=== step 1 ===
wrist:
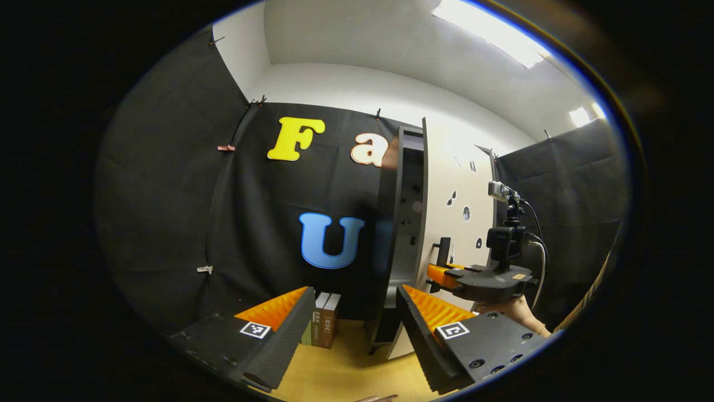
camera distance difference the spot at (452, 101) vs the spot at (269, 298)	58 cm
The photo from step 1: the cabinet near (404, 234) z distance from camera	79 cm
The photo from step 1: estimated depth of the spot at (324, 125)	96 cm
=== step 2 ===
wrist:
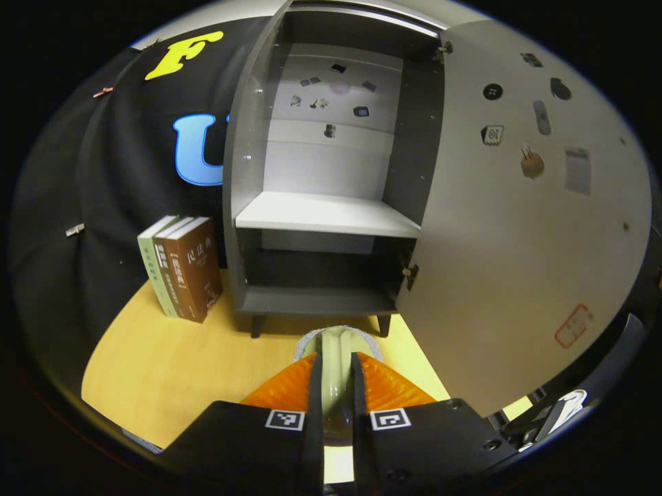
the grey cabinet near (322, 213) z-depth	42 cm
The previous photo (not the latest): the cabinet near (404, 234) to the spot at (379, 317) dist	44 cm
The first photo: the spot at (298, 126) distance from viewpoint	92 cm
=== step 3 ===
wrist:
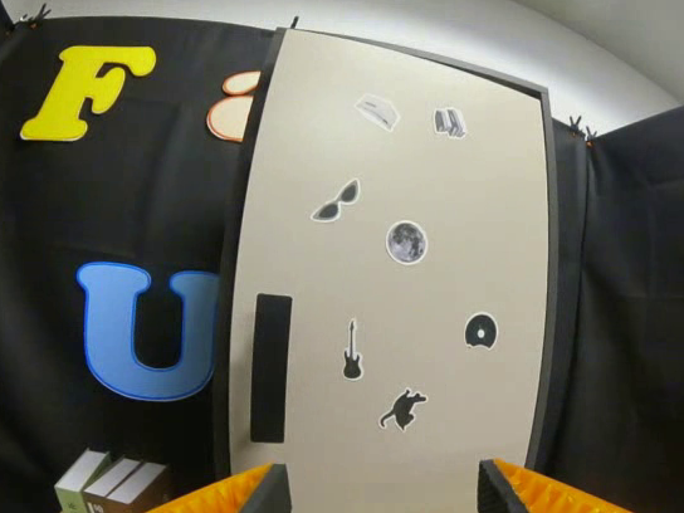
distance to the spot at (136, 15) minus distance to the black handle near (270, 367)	44 cm
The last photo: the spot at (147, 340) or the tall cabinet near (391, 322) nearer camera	The tall cabinet near (391, 322)
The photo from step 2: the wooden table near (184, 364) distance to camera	34 cm
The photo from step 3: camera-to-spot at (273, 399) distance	38 cm
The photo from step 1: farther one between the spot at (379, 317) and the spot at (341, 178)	The spot at (341, 178)
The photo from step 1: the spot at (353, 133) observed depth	100 cm
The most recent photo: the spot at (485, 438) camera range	41 cm
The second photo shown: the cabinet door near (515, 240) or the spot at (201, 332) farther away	The spot at (201, 332)
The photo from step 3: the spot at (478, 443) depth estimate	41 cm
